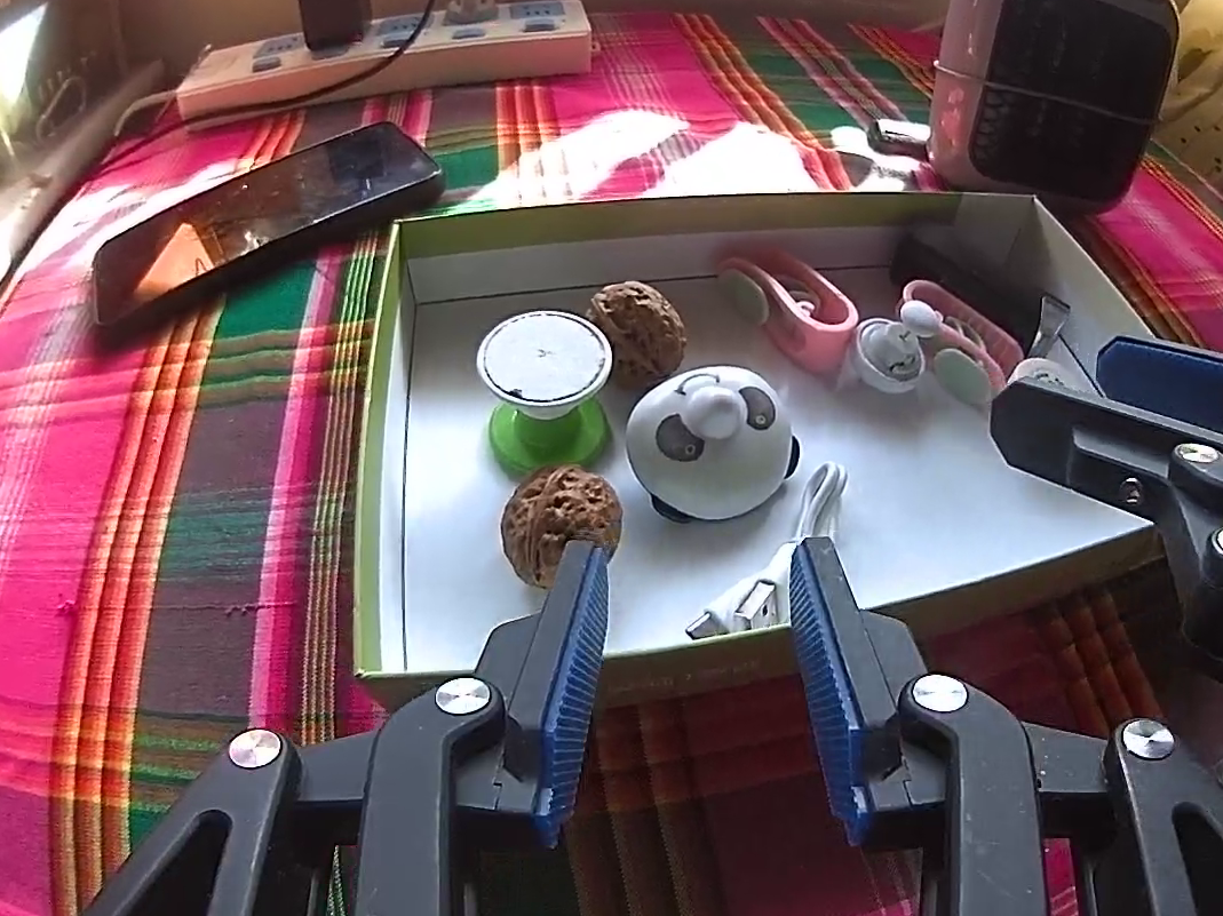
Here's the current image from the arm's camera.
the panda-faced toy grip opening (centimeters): 4
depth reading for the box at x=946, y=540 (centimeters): 19
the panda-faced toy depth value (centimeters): 18
